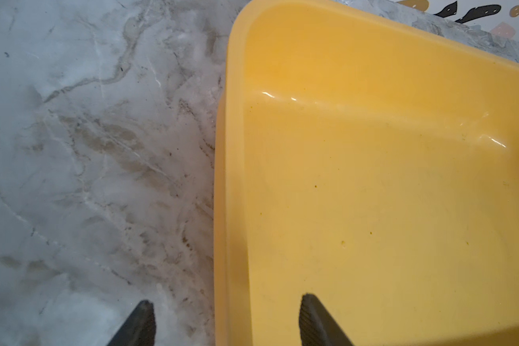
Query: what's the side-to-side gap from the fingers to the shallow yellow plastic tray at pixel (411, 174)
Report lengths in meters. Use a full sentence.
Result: Seen from the wrist camera, the shallow yellow plastic tray at pixel (411, 174) is offset from the fingertips by 0.153m to the right.
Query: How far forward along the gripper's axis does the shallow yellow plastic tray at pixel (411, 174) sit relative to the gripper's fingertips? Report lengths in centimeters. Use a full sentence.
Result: Moving straight along its axis, the tool tip reaches the level of the shallow yellow plastic tray at pixel (411, 174) after 12.6cm.
